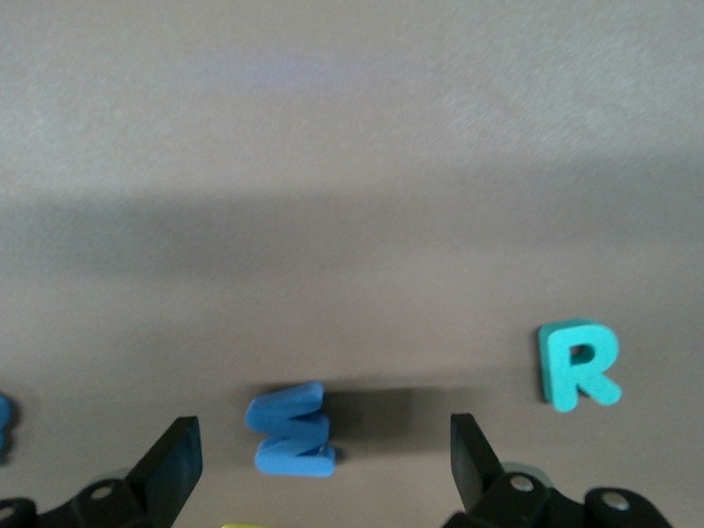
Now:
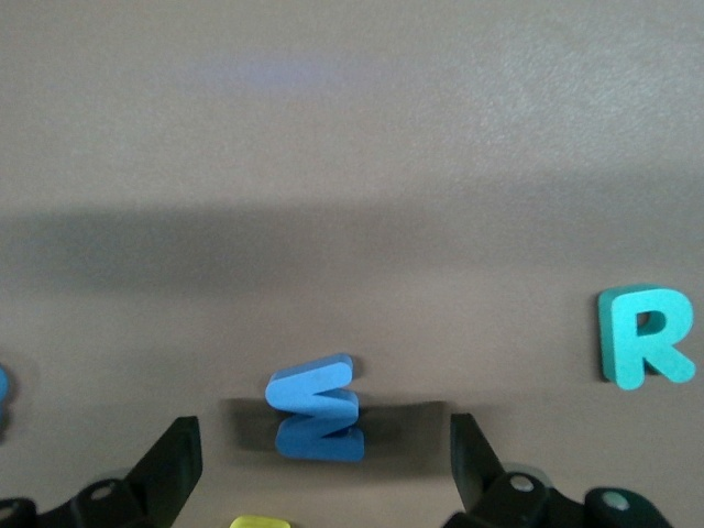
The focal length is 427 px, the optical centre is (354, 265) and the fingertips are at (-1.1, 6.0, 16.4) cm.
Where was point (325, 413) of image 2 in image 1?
[300, 434]
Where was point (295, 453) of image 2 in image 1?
[273, 471]
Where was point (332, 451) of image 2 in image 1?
[305, 468]
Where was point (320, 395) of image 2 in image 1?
[295, 419]
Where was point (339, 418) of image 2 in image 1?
[312, 438]
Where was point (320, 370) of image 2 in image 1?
[295, 396]
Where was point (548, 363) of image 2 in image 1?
[495, 387]
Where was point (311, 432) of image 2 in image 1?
[287, 451]
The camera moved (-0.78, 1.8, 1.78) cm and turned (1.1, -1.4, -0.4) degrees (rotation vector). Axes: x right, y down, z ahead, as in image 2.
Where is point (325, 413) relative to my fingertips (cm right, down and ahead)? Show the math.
Same point in image 1: (300, 434)
Lens distortion: small
Corrected for the turn = (300, 434) rotated by (-1.1, 1.4, 0.4) degrees = (309, 443)
Parallax in y = 443 - 413 = 30 px
Pixels from centre = 443 - 265 = 178 px
Depth = (focal length * move down - pixels from centre * move ahead) / parallax = (427 * 1.8 - 178 * 1.78) / 30 = (768.6 - 316.84) / 30 = 451.76 / 30 = 15.1 cm
Right of the camera = (x - centre x) * depth / focal length = (325 - 354) * 15.1 / 427 = -1.0 cm
Down from the camera = (y - centre y) * depth / focal length = (413 - 265) * 15.1 / 427 = 5.2 cm
Offset = (right, down, depth) - fingertips = (-1.0, 5.2, 15.1) - (-1.1, 6.0, 16.4) = (0.1, -0.8, -1.3) cm
Between the fingers? yes
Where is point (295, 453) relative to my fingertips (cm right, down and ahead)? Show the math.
Same point in image 1: (273, 471)
Lens distortion: small
Corrected for the turn = (273, 471) rotated by (-1.1, 1.4, 0.4) degrees = (282, 480)
Parallax in y = 480 - 453 = 27 px
Pixels from centre = 480 - 265 = 215 px
Depth = (focal length * move down - pixels from centre * move ahead) / parallax = (427 * 1.8 - 215 * 1.78) / 27 = (768.6 - 382.7) / 27 = 385.9 / 27 = 14.3 cm
Right of the camera = (x - centre x) * depth / focal length = (295 - 354) * 14.3 / 427 = -2.0 cm
Down from the camera = (y - centre y) * depth / focal length = (453 - 265) * 14.3 / 427 = 6.3 cm
Offset = (right, down, depth) - fingertips = (-2.0, 6.3, 14.3) - (-1.1, 6.0, 16.4) = (-0.9, 0.3, -2.1) cm
Between the fingers? yes
